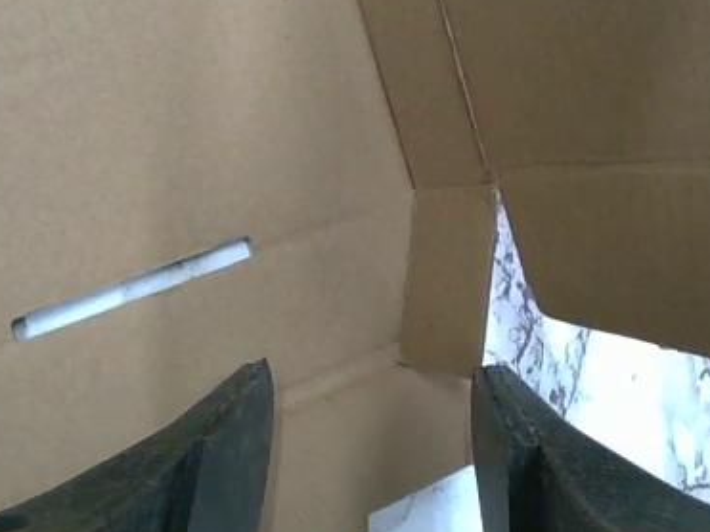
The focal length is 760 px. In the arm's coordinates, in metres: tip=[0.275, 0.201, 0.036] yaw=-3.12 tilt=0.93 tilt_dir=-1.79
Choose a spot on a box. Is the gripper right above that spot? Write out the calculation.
Box: pixel (102, 52)
Spot straight below the gripper: (346, 368)
Error right in the image ~ -0.051 m
Error up in the image ~ 0.064 m
Image right, in the arm's axes = (cos(yaw), sin(yaw)) = (cos(-3.12), sin(-3.12)) = (-1.000, -0.022)
Image up, in the arm's axes = (-sin(yaw), cos(yaw)) = (0.022, -1.000)
Move = error right * image right + error up * image up = -0.051 * (-1.000, -0.022) + 0.064 * (0.022, -1.000) = (0.052, -0.063) m
Target = tip + move = (0.275, 0.201) + (0.052, -0.063) = (0.327, 0.138) m
Length of the move = sqrt(0.052**2 + (-0.063)**2) = 0.082 m
Lined up (within 0.02 m)? 0.082 >= 0.02, so no
